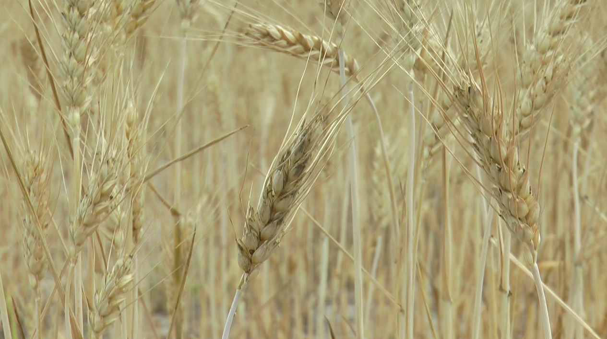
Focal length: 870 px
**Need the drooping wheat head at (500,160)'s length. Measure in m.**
About 0.08 m.

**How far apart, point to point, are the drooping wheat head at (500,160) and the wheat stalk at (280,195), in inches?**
Around 4 in, point to point.

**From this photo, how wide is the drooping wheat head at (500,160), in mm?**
Best guess: 16 mm.

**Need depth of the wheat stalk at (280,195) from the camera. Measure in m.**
It's about 0.38 m away.

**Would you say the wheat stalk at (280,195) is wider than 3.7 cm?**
no

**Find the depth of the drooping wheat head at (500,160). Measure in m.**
0.38 m, roughly.

